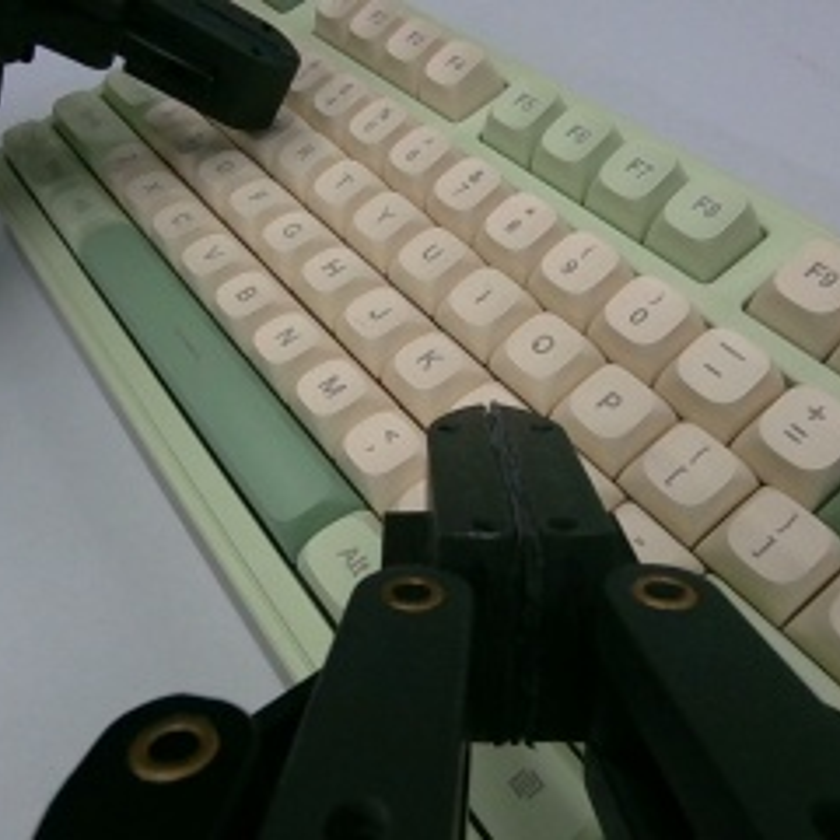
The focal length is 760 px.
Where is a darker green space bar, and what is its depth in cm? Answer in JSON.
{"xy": [295, 491], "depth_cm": 14.6}
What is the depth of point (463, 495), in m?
0.083
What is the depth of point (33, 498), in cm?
19.1
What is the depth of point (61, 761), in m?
0.152
